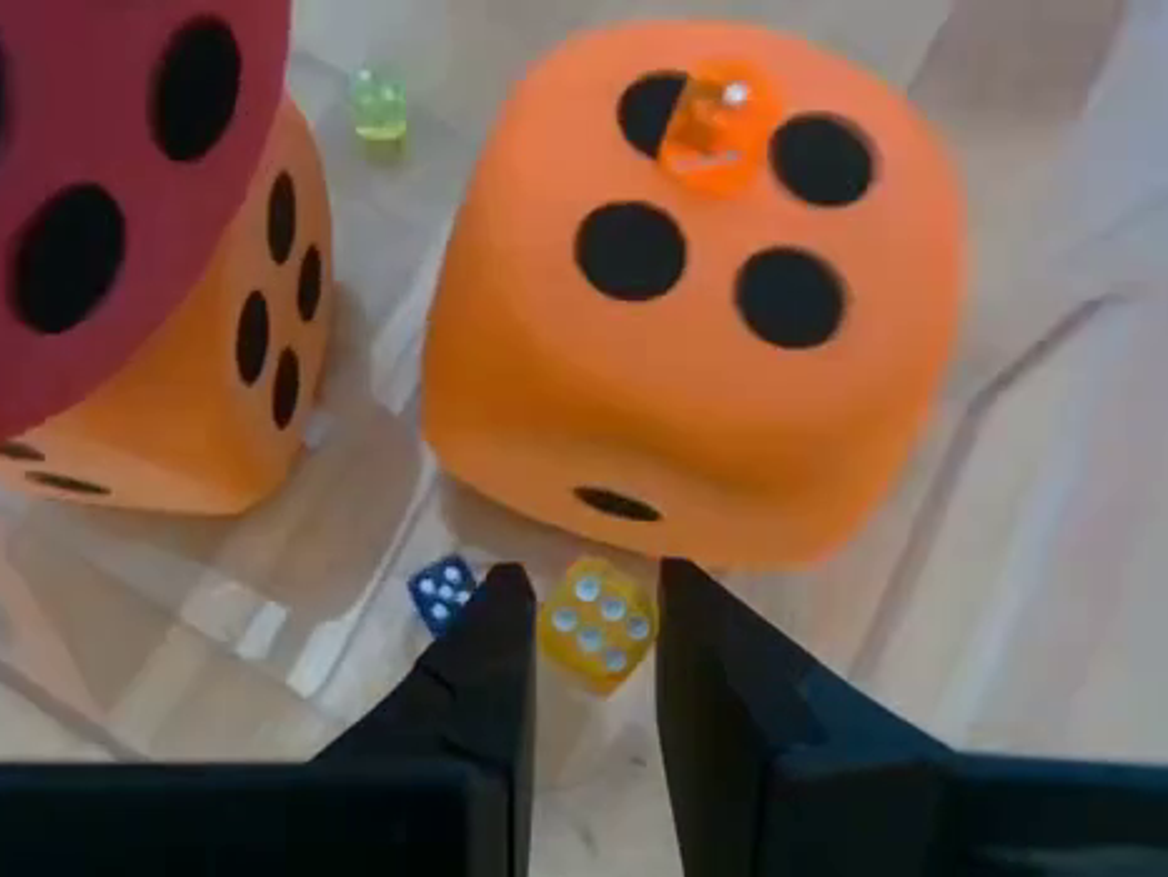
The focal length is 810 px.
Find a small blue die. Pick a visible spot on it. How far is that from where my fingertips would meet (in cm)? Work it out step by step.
Where the fingertips would meet: pixel (568, 601), depth ≈ 11.0 cm
Small blue die: pixel (444, 580), depth ≈ 21.6 cm
Ahead = object depth − fingertip depth = 21.6 − 11.0 = 10.6 cm
Right of the fingertips ≈ -2.3 cm
Down from the fingertips ≈ 1.3 cm
Straight-line distance = √(ahead² + right² + down²) = √(10.6² + (-2.3)² + 1.3²) = 10.9 cm
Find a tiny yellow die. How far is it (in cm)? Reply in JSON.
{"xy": [600, 615], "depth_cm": 11.4}
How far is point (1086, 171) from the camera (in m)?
0.290
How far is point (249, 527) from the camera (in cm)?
22.8
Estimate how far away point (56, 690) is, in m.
0.212
